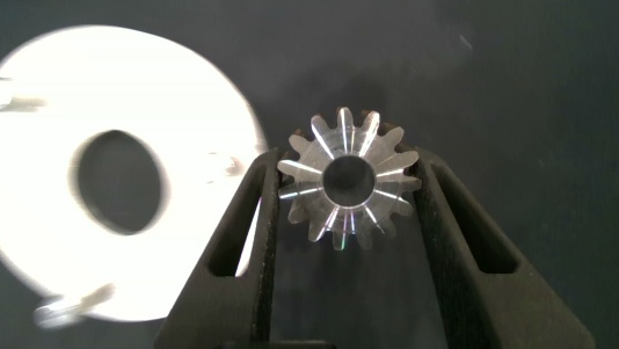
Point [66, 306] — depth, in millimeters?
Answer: The depth is 176mm.
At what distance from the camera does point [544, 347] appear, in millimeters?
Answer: Depth: 61mm.
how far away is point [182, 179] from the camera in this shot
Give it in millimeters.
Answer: 171mm, roughly.
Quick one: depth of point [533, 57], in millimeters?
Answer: It's about 160mm away.
